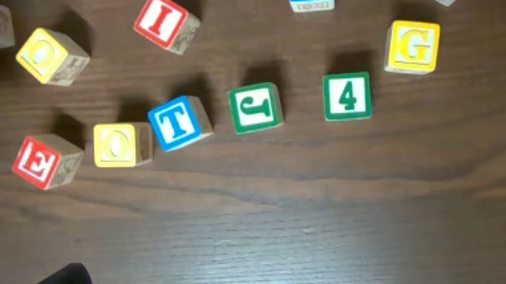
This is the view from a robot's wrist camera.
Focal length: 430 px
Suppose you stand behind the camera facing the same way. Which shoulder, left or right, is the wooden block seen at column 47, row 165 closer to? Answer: Left
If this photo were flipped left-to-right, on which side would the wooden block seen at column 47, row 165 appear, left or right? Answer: Right
